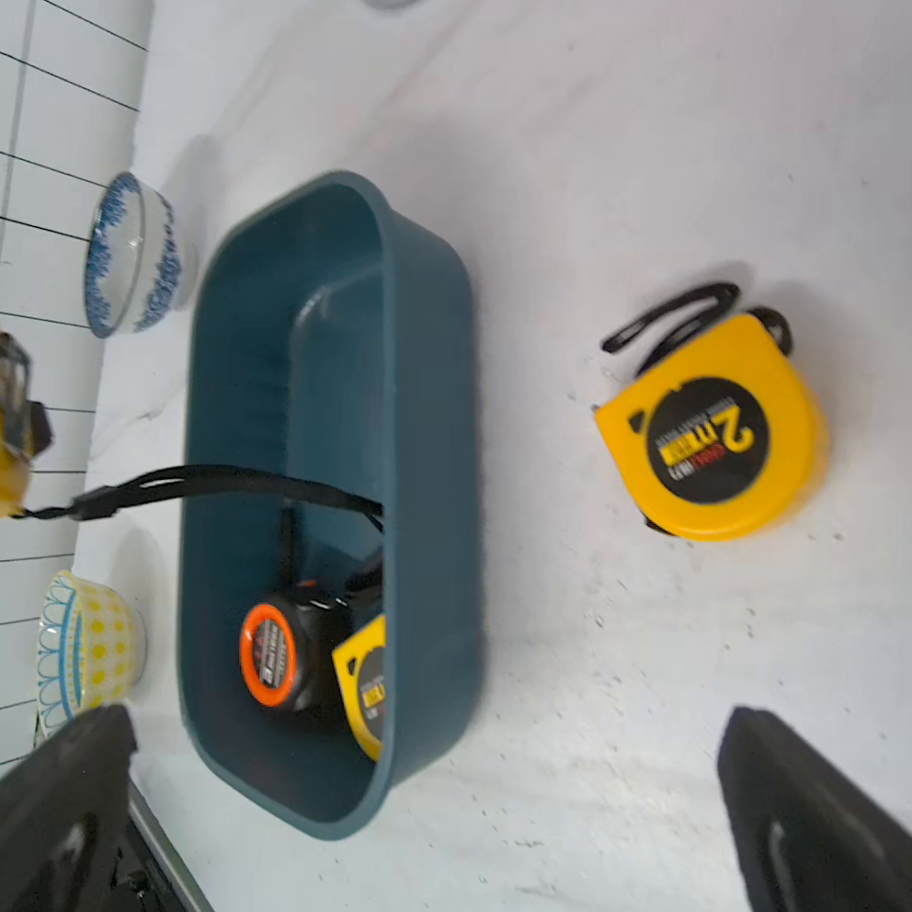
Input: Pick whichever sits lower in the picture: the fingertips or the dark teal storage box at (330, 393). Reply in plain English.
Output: The fingertips are lower in the picture.
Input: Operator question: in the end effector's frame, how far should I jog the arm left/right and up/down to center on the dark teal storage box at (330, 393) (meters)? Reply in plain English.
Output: The alignment correction needed for the dark teal storage box at (330, 393) in gripper coordinates is 0.057 m to the left and 0.070 m down.
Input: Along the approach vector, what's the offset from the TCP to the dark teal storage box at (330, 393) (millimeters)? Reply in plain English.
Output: Moving straight along its axis, the tool tip reaches the level of the dark teal storage box at (330, 393) after 251 mm.
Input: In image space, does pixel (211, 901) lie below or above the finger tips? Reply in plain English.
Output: In the photo, pixel (211, 901) is below the finger tips.
